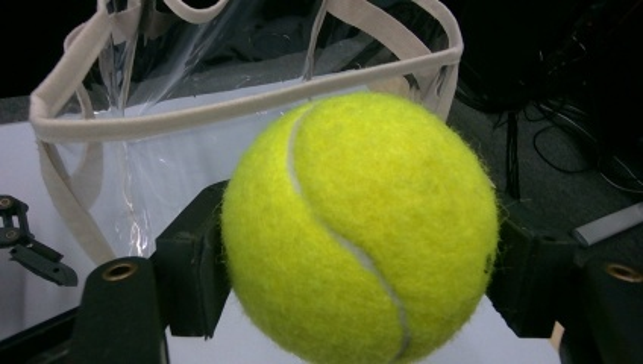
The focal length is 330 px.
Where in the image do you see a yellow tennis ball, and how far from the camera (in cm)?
[361,228], 5.8 cm

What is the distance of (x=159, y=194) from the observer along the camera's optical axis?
35.0 centimetres

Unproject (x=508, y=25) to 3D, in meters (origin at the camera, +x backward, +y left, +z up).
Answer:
(-1.246, -0.720, 0.602)

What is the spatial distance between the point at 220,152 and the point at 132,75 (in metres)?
0.122

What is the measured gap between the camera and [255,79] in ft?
1.458

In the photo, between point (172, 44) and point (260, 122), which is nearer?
point (172, 44)

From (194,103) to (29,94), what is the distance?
1.237 metres

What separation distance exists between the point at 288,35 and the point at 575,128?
1733 millimetres

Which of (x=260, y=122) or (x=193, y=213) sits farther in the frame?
(x=260, y=122)

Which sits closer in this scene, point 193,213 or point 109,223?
point 193,213

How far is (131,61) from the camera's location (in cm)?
28.8

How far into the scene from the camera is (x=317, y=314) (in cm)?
6.0

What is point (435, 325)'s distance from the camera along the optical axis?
6.3 cm

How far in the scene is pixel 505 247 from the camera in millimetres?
78

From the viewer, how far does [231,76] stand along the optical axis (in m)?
0.418

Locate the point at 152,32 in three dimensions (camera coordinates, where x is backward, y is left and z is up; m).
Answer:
(-0.268, 0.138, 0.123)

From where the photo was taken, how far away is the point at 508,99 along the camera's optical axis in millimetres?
1465

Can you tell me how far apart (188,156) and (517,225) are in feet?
1.206
